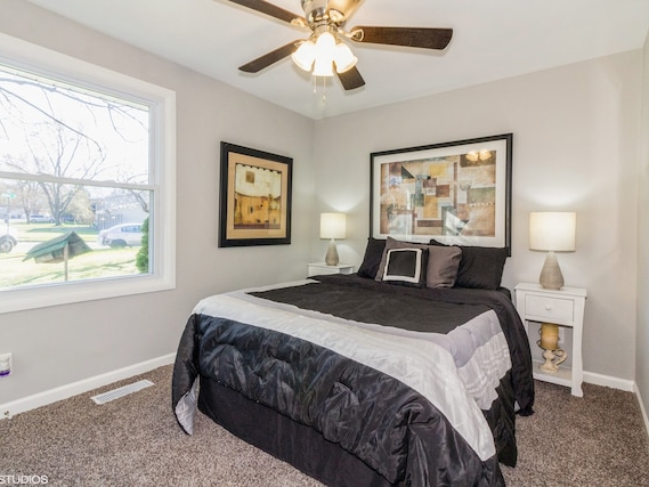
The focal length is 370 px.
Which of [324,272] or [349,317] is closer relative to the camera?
[349,317]

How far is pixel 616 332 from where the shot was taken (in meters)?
2.76

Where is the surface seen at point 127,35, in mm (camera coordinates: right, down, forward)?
(-1406, -1478, 2631)

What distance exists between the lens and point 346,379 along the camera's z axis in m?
1.54

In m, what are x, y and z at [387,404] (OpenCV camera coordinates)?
(0.24, 0.61, 1.40)

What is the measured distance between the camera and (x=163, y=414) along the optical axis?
2.28 m

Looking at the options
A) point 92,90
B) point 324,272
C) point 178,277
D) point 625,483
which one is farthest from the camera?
point 324,272

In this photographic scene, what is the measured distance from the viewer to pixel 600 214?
280 centimetres

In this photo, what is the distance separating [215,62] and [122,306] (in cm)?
207

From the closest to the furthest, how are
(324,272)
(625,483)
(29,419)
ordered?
1. (625,483)
2. (29,419)
3. (324,272)

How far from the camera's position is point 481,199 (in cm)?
328

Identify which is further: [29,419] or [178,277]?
[178,277]

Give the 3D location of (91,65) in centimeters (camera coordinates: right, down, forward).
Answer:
(-160, -122, 254)

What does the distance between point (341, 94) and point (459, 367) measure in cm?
295

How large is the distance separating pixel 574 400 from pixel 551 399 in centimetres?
15

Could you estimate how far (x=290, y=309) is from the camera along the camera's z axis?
2.08 meters

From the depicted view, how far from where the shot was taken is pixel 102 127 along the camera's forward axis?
272 cm

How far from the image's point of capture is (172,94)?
303cm

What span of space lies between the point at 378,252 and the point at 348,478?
2.08 m

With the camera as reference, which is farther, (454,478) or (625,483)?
(625,483)

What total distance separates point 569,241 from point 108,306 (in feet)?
11.0

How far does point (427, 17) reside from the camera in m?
2.33

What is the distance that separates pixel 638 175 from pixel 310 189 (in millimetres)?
3014
